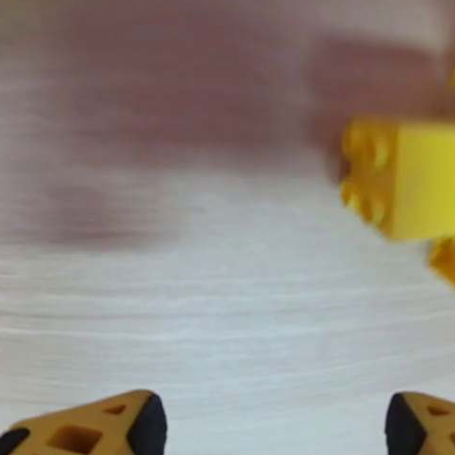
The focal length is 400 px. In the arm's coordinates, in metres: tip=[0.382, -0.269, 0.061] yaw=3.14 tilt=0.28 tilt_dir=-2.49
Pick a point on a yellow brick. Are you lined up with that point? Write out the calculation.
Yellow brick: pixel (424, 180)
Going straight down, the gripper lands at: (244, 309)
Error right in the picture ≈ 0.043 m
Error up in the picture ≈ 0.051 m
Picture right, in the arm's axes = (cos(yaw), sin(yaw)) = (cos(3.14), sin(3.14)) = (-1.000, 0.002)
Picture up, in the arm's axes = (-sin(yaw), cos(yaw)) = (-0.002, -1.000)
Move = error right × picture right + error up × picture up = 0.043 × (-1.000, 0.002) + 0.051 × (-0.002, -1.000) = (-0.043, -0.051) m
Target = tip + move = (0.382, -0.269) + (-0.043, -0.051) = (0.339, -0.320) m
Distance to move = √((-0.043)² + (-0.051)²) = 0.067 m
Lined up (within 0.02 m)? 0.067 ≥ 0.02, so no
